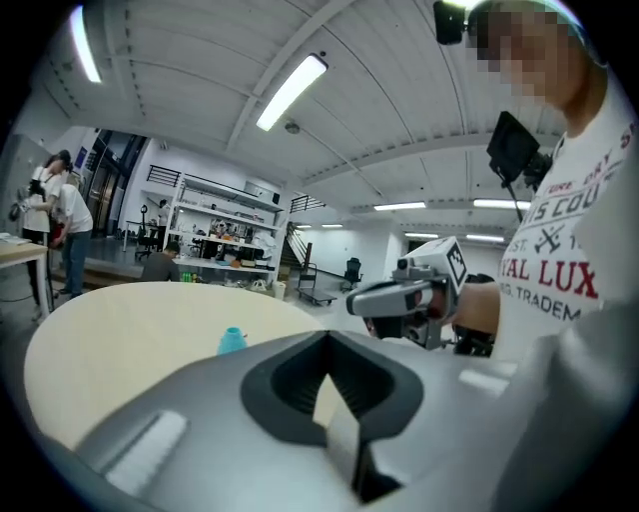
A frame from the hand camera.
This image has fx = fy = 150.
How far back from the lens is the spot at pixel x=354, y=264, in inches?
Close to 201.1 in.
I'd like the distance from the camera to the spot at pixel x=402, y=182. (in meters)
Looks like 2.806 m.
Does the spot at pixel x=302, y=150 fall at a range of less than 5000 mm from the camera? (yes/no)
Yes
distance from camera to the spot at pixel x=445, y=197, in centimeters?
281.1 cm or so.
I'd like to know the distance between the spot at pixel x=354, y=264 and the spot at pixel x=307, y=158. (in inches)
Approximately 141.1 in.
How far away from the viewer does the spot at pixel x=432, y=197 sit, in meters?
About 3.006 m.
